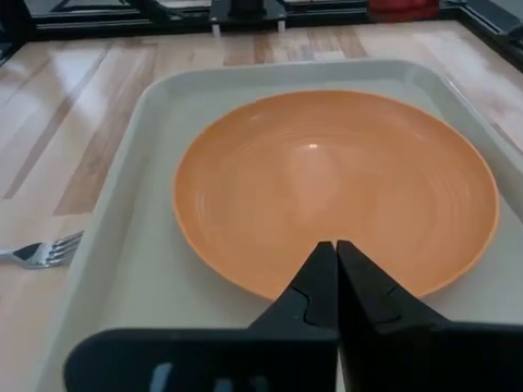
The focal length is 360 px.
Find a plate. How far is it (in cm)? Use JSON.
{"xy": [320, 164], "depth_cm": 33.4}
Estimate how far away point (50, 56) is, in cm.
54.3
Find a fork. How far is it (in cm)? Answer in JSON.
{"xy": [43, 255], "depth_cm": 27.4}
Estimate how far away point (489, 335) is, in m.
0.04
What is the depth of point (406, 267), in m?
0.24
